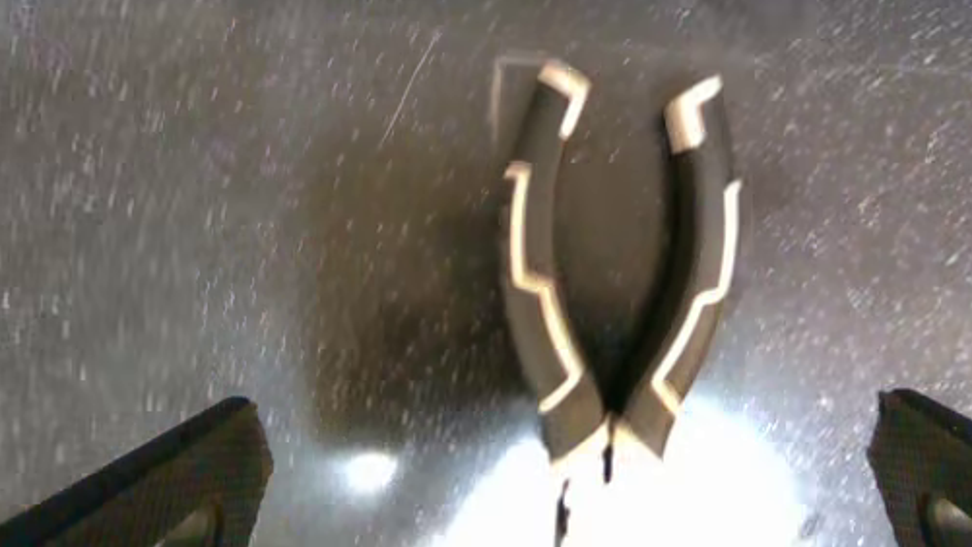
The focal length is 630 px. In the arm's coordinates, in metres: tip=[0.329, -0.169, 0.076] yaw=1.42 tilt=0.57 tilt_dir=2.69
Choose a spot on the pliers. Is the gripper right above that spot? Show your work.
Pliers: pixel (600, 443)
Spot straight below the gripper: (530, 372)
Gap right in the image: about 0.017 m
Gap up in the image: about -0.017 m
Image right, in the arm's axes = (cos(yaw), sin(yaw)) = (cos(1.42), sin(1.42)) = (0.150, 0.989)
Image up, in the arm's axes = (-sin(yaw), cos(yaw)) = (-0.989, 0.150)
Move = gap right * image right + gap up * image up = 0.017 * (0.150, 0.989) + (-0.017) * (-0.989, 0.150) = (0.019, 0.014) m
New position = tip + move = (0.329, -0.169) + (0.019, 0.014) = (0.348, -0.155) m
Distance to move = sqrt(0.019^2 + 0.014^2) = 0.024 m
Lined up (within 0.02 m)? 0.024 >= 0.02, so no
